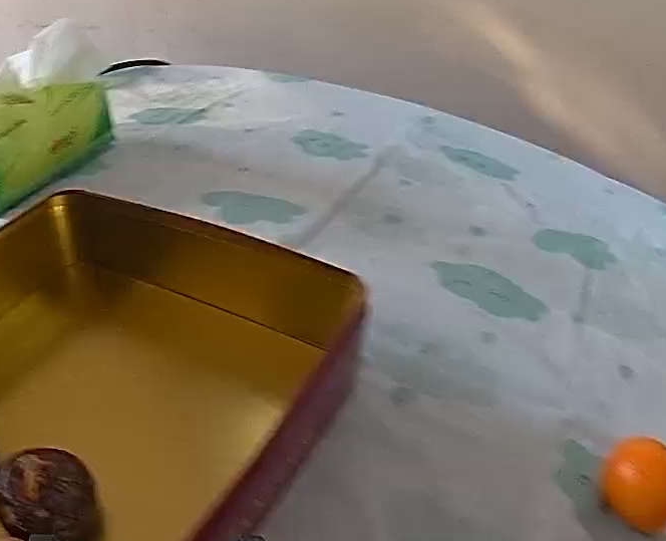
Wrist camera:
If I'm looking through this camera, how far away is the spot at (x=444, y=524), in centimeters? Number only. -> 22
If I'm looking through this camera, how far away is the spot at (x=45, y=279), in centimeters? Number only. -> 31
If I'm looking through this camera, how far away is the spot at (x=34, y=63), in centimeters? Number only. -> 38
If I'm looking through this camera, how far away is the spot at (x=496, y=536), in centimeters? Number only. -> 22
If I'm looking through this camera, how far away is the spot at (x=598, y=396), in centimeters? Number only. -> 29
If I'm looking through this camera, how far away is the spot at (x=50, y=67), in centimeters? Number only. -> 38
